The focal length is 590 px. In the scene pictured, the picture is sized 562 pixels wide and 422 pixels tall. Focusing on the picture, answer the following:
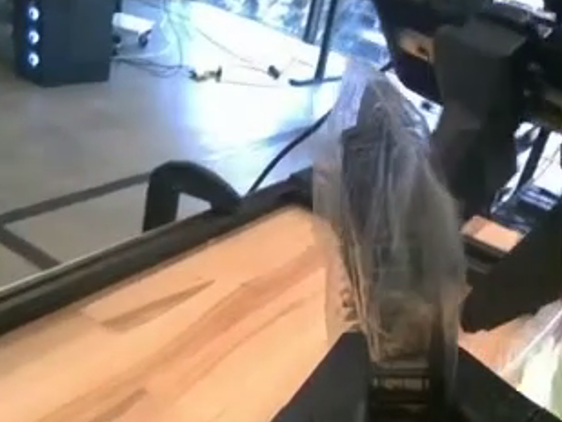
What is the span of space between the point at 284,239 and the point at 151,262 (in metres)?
0.143

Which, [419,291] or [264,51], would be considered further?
[264,51]

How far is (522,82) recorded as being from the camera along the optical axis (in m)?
0.189

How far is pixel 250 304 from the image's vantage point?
47.8cm

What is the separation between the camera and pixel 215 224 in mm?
566

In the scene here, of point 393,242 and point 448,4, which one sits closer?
point 393,242

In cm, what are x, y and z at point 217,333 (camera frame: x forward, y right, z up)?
(43.6, -4.6, -9.1)

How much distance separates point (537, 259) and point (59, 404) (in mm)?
294

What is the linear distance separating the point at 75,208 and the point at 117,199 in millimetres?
182

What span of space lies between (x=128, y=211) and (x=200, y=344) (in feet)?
6.509

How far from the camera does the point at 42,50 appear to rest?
3.313 m

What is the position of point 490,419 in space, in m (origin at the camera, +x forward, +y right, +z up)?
(0.068, 0.026, -0.026)

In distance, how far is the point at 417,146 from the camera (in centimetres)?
9.1

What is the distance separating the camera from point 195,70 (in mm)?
4205

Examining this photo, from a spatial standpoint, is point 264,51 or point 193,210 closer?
point 193,210

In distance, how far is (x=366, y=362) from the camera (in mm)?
87

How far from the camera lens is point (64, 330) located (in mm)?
411

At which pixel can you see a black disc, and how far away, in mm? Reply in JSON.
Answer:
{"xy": [388, 271], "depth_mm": 85}
